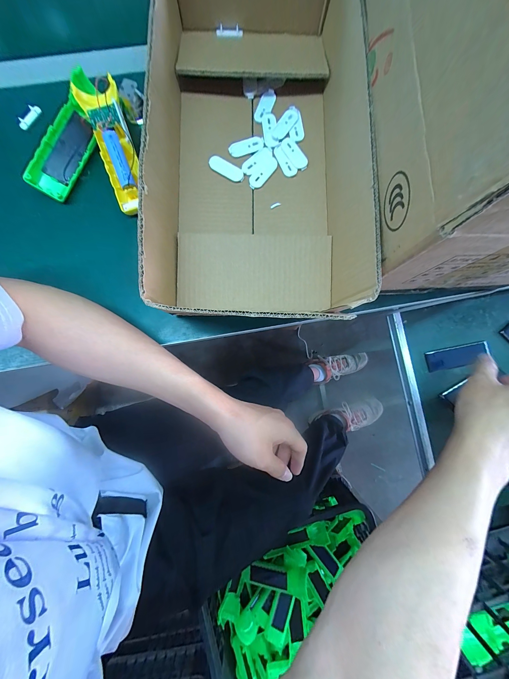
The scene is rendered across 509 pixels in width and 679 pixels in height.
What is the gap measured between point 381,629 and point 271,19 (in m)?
0.692

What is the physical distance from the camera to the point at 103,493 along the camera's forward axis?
14.53 inches

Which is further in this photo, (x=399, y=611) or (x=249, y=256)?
(x=249, y=256)

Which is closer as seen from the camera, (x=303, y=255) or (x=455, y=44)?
(x=455, y=44)

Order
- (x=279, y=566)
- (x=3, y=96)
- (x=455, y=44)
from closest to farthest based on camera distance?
(x=455, y=44)
(x=3, y=96)
(x=279, y=566)

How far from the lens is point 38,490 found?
0.213m

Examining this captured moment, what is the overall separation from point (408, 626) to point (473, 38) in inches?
14.42

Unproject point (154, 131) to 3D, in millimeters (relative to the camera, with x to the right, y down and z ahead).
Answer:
(-106, -221, 246)

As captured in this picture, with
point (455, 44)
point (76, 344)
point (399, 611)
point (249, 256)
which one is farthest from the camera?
point (249, 256)

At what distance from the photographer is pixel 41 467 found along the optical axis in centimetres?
24.6

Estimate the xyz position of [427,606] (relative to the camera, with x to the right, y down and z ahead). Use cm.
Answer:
(12.5, 19.3, 16.7)

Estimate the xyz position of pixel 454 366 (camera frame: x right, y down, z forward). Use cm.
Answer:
(28.9, 4.0, 33.4)

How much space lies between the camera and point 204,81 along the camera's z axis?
1.012ft

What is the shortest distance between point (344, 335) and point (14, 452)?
1.027 metres

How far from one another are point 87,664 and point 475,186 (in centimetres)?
41.0

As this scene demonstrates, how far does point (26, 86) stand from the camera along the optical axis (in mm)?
329

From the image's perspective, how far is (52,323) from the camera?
22.6 cm

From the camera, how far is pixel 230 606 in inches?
21.01

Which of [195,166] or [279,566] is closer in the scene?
[195,166]

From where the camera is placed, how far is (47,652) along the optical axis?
137 millimetres

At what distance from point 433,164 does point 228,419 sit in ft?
0.878

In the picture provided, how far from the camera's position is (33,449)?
239 millimetres

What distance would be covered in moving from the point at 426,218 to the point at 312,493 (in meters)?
0.524
